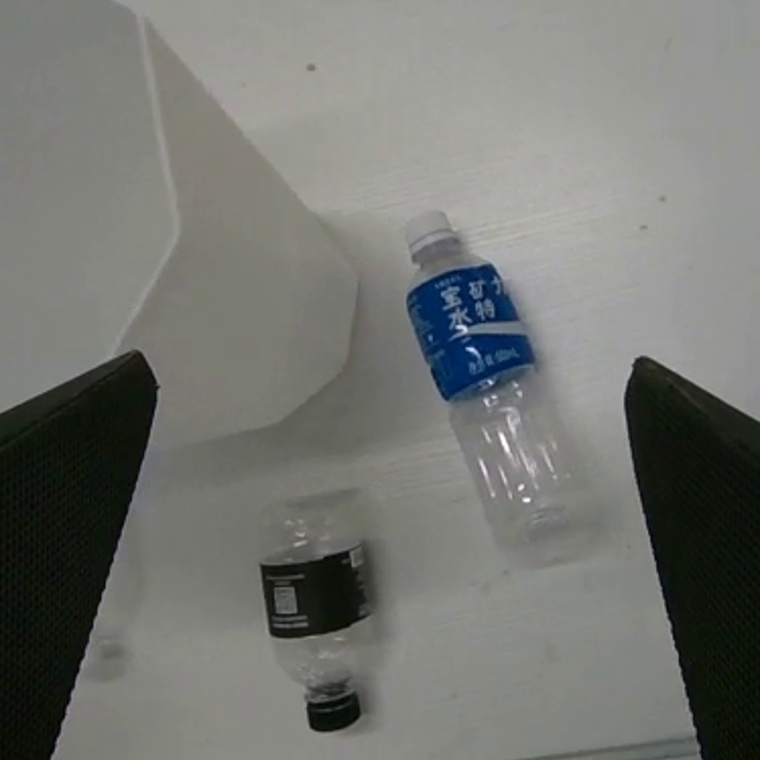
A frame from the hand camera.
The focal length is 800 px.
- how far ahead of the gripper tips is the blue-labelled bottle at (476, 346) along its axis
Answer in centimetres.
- Still 18.5 cm.
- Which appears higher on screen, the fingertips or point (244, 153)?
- In the image, point (244, 153) appears higher than the fingertips.
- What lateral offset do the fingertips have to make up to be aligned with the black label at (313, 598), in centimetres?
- Probably 5.7 cm to the left.
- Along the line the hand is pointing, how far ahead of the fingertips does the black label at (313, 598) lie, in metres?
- Looks like 0.070 m.
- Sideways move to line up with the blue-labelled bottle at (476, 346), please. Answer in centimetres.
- 3.7 cm to the right, approximately.
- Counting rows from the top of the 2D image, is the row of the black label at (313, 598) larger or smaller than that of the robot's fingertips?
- The row number is larger for the black label at (313, 598).
